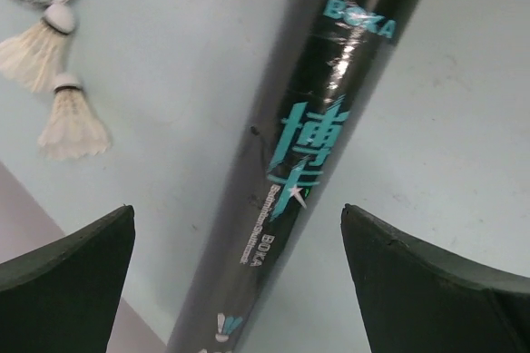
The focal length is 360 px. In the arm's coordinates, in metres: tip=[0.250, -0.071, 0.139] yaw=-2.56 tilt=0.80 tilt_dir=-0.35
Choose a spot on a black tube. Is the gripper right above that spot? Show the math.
Black tube: pixel (339, 36)
Spot straight below the gripper: (299, 173)
Gap right in the image ≈ 0.020 m
Gap up in the image ≈ 0.073 m
Image right, in the arm's axes = (cos(yaw), sin(yaw)) = (cos(-2.56), sin(-2.56)) = (-0.836, -0.549)
Image up, in the arm's axes = (-sin(yaw), cos(yaw)) = (0.549, -0.836)
Move = gap right * image right + gap up * image up = 0.020 * (-0.836, -0.549) + 0.073 * (0.549, -0.836) = (0.023, -0.072) m
Goal = tip + move = (0.250, -0.071) + (0.023, -0.072) = (0.273, -0.143) m
Length of the move = sqrt(0.023^2 + (-0.072)^2) = 0.076 m
Lined up (within 0.02 m)? 0.076 >= 0.02, so no
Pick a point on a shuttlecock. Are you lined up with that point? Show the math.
Shuttlecock: pixel (31, 57)
Spot straight below the gripper: (299, 173)
Gap right in the image ≈ -0.280 m
Gap up in the image ≈ 0.073 m
Image right, in the arm's axes = (cos(yaw), sin(yaw)) = (cos(-2.56), sin(-2.56)) = (-0.836, -0.549)
Image up, in the arm's axes = (-sin(yaw), cos(yaw)) = (0.549, -0.836)
Move = gap right * image right + gap up * image up = -0.280 * (-0.836, -0.549) + 0.073 * (0.549, -0.836) = (0.274, 0.093) m
Goal = tip + move = (0.250, -0.071) + (0.274, 0.093) = (0.524, 0.022) m
Length of the move = sqrt(0.274^2 + 0.093^2) = 0.289 m
Lined up (within 0.02 m)? 0.289 >= 0.02, so no
